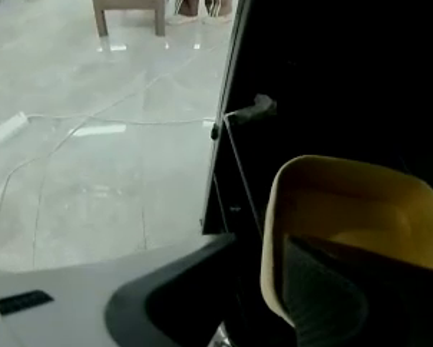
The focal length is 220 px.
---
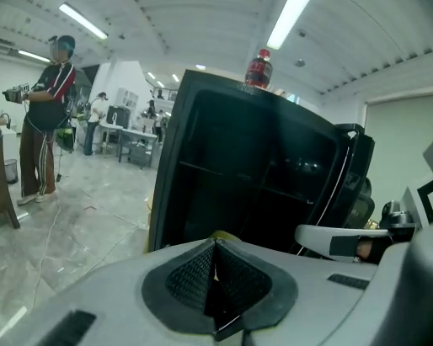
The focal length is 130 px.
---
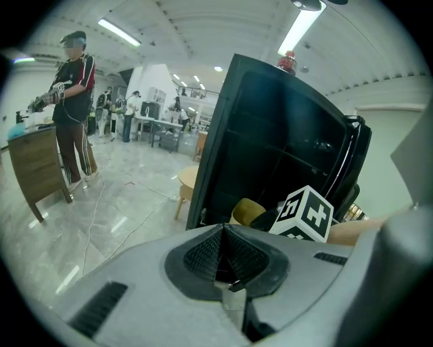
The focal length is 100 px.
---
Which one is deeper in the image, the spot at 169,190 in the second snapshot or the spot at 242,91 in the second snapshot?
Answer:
The spot at 169,190 in the second snapshot
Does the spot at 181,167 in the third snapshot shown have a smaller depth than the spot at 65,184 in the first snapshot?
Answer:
No
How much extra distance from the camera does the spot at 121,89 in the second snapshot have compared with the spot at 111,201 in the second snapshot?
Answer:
147.9 cm
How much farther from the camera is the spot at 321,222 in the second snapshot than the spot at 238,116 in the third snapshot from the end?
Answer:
3.6 cm
